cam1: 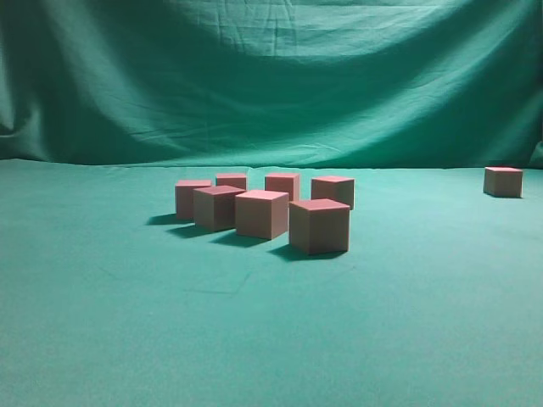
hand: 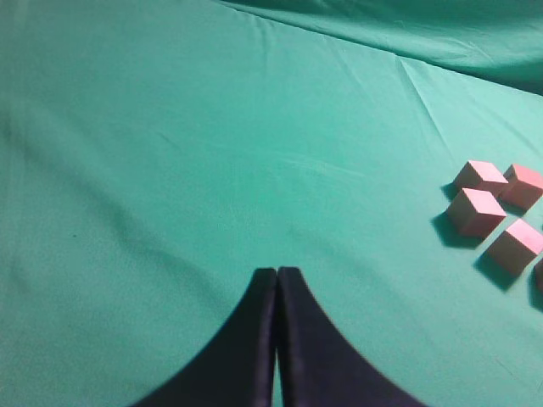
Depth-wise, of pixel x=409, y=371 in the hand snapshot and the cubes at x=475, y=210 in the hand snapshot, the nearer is pixel x=409, y=371 in the hand snapshot.
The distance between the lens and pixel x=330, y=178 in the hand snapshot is 0.362 meters.
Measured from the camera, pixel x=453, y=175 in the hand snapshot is 0.417 meters away.
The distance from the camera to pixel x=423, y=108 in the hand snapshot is 0.513 meters.
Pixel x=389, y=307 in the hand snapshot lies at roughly 0.272 meters from the camera.
